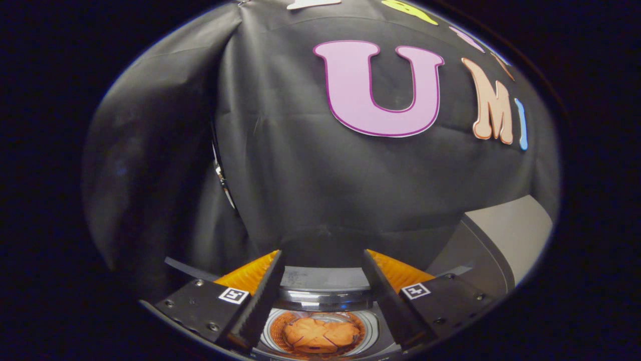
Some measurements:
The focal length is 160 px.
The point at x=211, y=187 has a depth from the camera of 0.28 m.
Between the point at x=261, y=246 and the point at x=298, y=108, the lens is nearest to the point at x=298, y=108.
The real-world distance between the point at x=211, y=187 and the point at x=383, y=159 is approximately 0.35 m.
